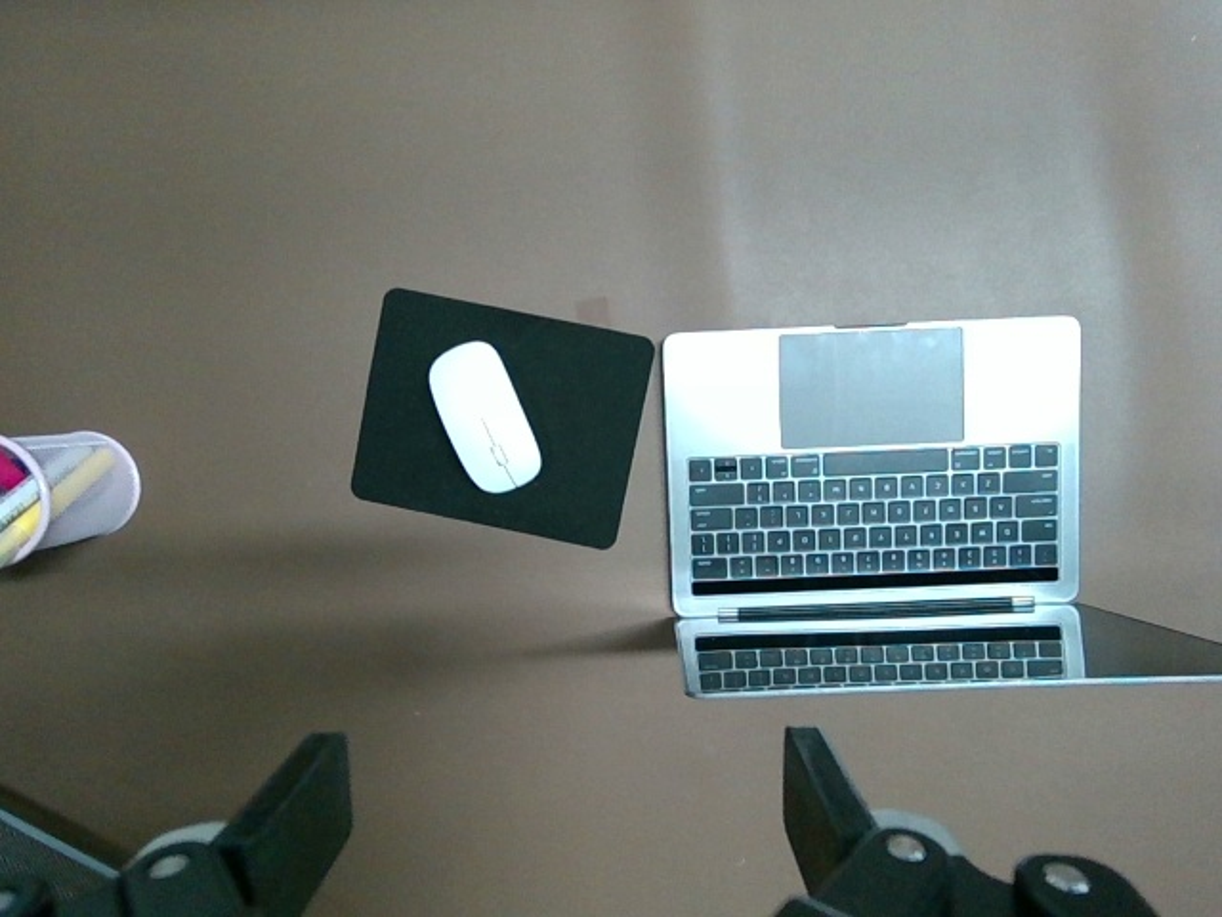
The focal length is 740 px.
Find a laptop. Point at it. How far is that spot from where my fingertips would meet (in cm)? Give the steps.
Where the fingertips would meet: at (570, 746), depth ≈ 16.4 cm
Laptop: at (871, 482), depth ≈ 54.4 cm
Ahead = object depth - fingertip depth = 54.4 - 16.4 = 38.0 cm
Right of the fingertips ≈ 19.8 cm
Down from the fingertips ≈ -5.1 cm
Straight-line distance = √(ahead² + right² + down²) = √(38.0² + 19.8² + (-5.1)²) = 43.2 cm
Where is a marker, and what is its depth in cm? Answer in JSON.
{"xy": [96, 467], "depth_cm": 53.2}
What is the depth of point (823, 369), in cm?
53.9
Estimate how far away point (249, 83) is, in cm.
54.1
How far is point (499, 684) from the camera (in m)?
0.568
